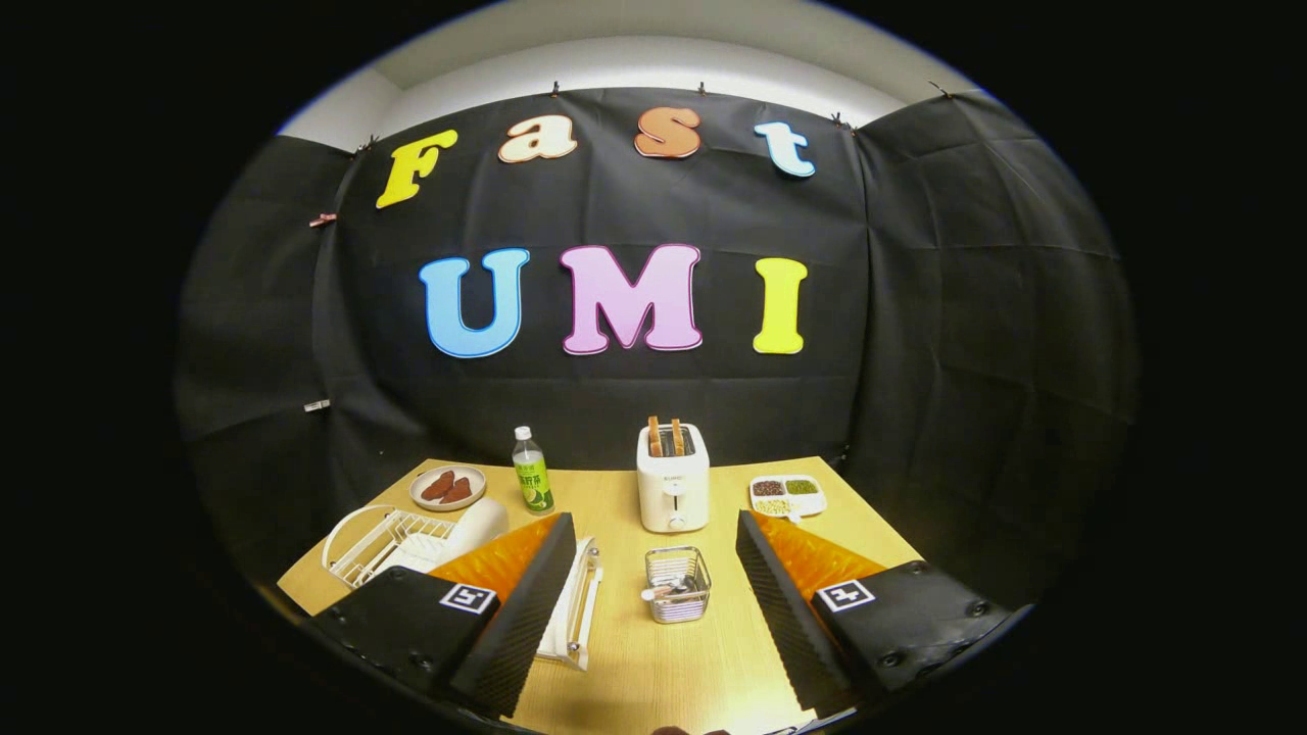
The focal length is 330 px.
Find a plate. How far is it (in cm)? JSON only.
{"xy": [465, 471], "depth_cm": 69.8}
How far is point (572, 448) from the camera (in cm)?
85.9
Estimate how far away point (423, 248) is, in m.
0.679
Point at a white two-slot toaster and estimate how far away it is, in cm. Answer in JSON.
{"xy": [669, 476], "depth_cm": 51.0}
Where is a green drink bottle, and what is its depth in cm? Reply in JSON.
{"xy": [528, 457], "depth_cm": 56.2}
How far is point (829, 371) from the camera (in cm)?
92.0
